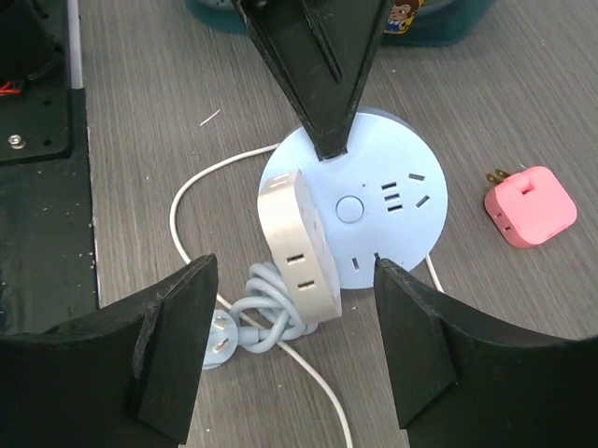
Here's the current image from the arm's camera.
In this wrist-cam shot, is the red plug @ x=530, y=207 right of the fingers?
Yes

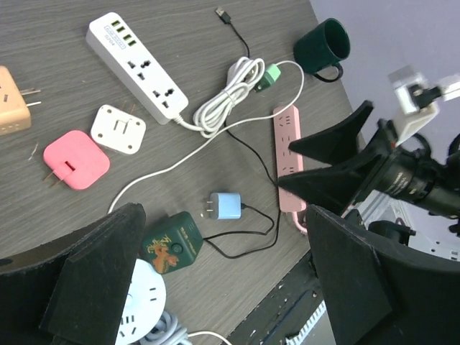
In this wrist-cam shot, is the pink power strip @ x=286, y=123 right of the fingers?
Yes

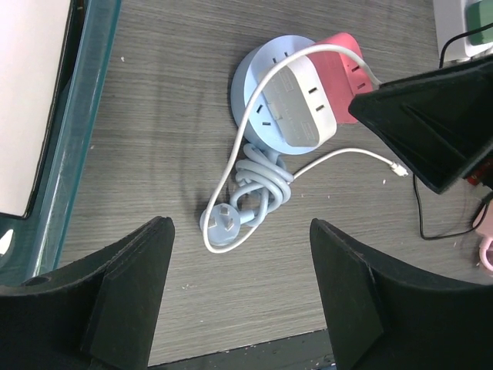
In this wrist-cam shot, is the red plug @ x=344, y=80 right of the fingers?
Yes

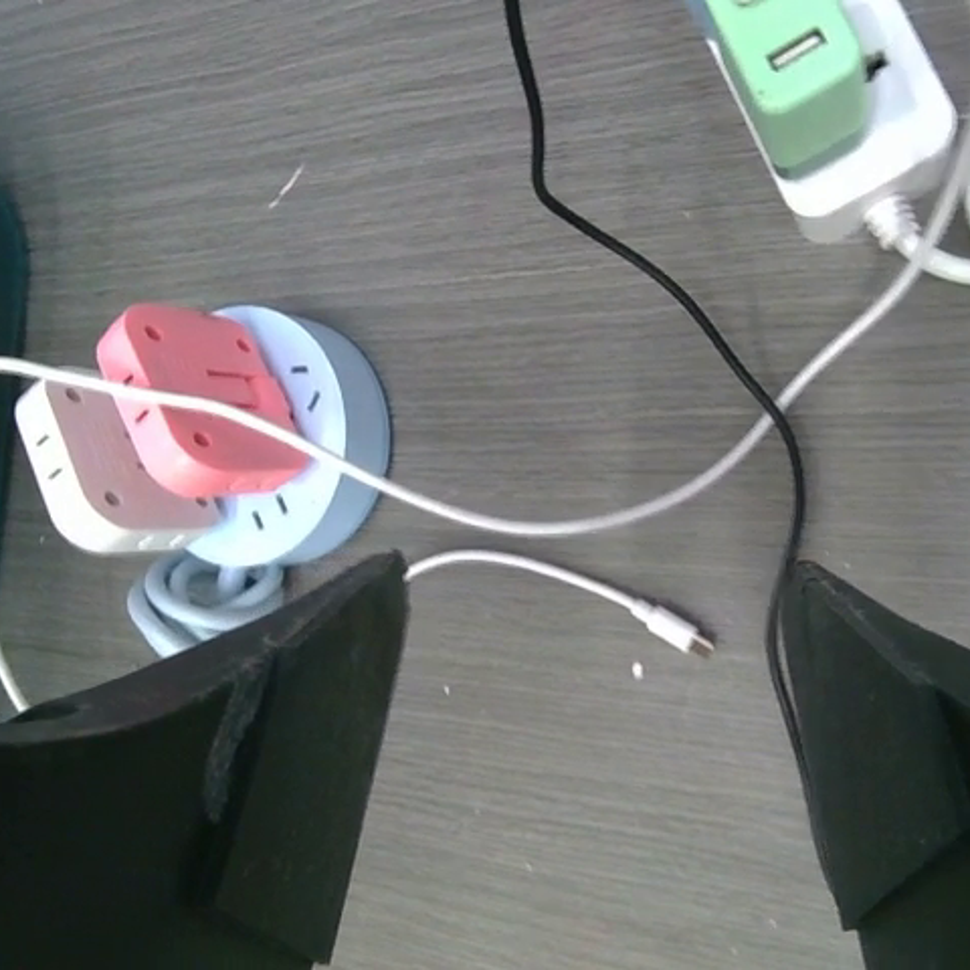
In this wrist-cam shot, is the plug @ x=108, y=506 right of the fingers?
No

